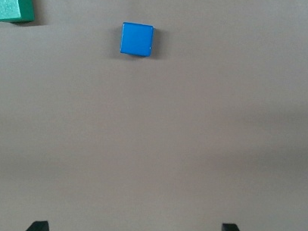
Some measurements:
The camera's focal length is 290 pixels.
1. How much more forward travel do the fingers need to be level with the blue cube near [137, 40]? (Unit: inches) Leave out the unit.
13.3
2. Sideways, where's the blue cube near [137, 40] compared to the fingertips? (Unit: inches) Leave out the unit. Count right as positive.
-0.8
